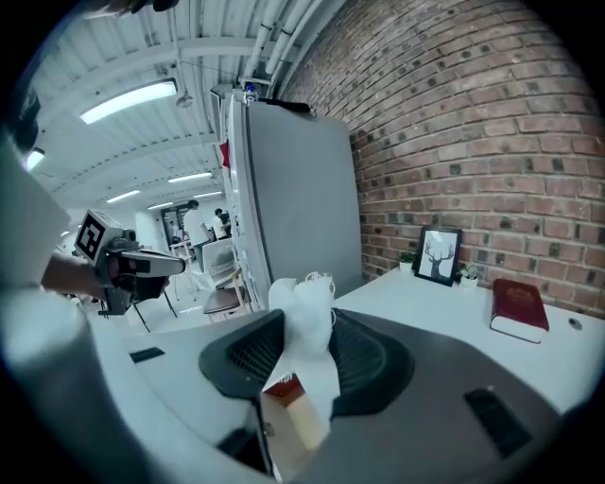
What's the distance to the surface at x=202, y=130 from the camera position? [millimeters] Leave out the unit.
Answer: 1957
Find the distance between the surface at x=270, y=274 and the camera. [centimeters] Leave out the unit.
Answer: 51.6
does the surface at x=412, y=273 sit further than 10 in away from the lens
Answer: Yes
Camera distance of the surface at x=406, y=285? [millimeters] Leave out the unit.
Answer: 457
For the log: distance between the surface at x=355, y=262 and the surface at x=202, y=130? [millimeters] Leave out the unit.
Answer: 3373
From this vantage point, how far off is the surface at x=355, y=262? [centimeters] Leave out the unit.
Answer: 73.3
